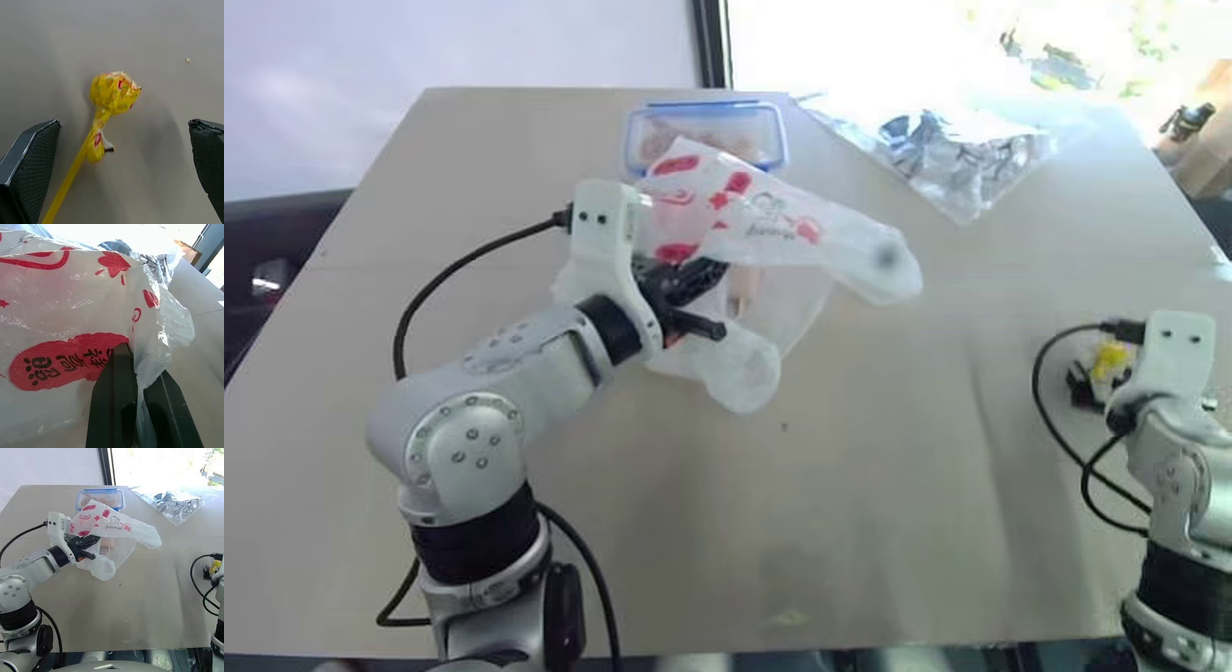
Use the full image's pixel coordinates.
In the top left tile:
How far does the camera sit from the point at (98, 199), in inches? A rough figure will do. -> 4 inches.
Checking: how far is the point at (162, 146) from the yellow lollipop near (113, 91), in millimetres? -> Estimated: 43 millimetres.
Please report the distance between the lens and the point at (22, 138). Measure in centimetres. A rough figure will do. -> Close to 7 centimetres.
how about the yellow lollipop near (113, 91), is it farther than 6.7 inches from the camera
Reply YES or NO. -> NO
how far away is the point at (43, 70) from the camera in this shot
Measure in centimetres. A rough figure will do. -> Roughly 12 centimetres.
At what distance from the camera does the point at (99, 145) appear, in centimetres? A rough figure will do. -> Its depth is about 10 centimetres.
